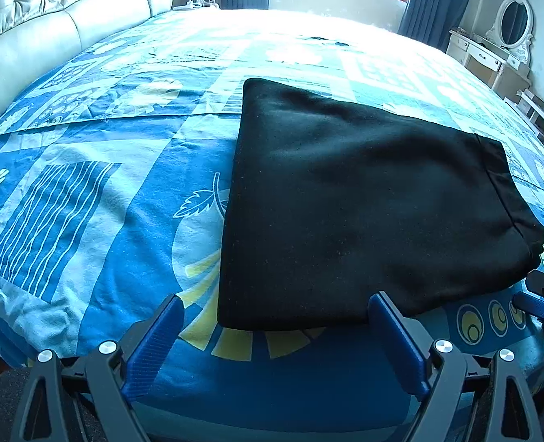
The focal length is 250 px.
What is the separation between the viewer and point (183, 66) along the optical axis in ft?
1.302

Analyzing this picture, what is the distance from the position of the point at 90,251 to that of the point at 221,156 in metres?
0.145

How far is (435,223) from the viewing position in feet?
0.480

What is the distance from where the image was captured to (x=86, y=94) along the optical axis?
1.129 ft

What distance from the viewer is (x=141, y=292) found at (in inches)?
5.67

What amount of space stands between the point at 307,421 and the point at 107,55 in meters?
0.921

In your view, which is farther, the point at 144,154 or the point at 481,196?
the point at 144,154

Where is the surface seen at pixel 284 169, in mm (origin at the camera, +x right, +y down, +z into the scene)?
(8, -33, 158)

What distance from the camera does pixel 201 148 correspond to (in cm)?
23.4

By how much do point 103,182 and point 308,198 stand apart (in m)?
0.195

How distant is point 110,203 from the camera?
188 millimetres

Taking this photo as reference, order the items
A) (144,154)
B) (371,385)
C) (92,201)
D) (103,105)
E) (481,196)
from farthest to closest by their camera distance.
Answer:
(103,105) → (144,154) → (92,201) → (481,196) → (371,385)

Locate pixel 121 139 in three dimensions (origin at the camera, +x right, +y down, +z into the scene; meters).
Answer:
(-0.179, -0.098, 0.248)

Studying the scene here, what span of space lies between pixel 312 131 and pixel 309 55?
0.404m

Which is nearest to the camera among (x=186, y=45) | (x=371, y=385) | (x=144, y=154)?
(x=371, y=385)

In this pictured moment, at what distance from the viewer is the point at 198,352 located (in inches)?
4.96

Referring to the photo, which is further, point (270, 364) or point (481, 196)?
point (481, 196)

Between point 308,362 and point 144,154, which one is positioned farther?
point 144,154

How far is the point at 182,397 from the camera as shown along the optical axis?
4.30 inches

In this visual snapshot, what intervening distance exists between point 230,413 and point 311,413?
0.149 feet

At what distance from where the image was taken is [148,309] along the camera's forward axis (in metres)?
0.138

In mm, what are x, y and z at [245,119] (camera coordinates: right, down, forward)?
(-22, -84, 195)

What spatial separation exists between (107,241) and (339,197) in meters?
0.174
